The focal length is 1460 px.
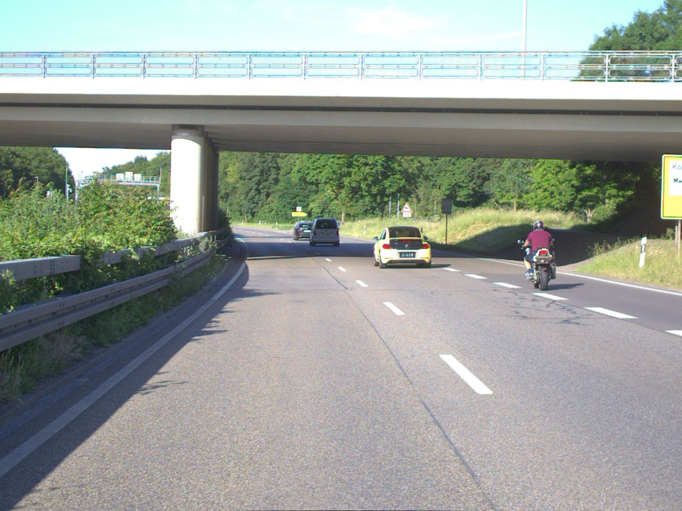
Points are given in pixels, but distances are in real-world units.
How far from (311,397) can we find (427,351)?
15.8 feet

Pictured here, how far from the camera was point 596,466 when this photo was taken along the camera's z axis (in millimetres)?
9221

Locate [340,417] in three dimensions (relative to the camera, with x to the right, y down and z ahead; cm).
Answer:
(0, 126, 1148)

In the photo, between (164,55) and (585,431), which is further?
(164,55)

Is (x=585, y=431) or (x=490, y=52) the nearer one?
(x=585, y=431)

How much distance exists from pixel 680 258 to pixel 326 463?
32012 mm

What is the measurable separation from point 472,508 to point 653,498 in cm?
103

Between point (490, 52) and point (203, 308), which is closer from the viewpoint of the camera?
point (203, 308)

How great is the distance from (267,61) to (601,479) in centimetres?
4548

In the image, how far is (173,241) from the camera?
91.4 ft

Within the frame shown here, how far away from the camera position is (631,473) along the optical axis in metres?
9.02

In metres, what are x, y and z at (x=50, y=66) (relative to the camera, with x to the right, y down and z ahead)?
(-11.34, -7.34, 56.90)

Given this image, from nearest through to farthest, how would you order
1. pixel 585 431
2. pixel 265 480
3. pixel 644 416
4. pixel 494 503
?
pixel 494 503 < pixel 265 480 < pixel 585 431 < pixel 644 416

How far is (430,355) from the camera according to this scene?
17002mm

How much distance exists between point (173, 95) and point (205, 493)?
160 feet

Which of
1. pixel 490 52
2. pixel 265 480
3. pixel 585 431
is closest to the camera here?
pixel 265 480

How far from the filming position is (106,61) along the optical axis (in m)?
55.9

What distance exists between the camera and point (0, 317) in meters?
12.6

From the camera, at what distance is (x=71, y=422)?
11.2 meters

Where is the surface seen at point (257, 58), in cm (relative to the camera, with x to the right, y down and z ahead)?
(-306, -717, 5333)

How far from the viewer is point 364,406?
40.5ft

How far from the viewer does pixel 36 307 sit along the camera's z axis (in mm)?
14330

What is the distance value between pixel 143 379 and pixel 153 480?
5.68 meters
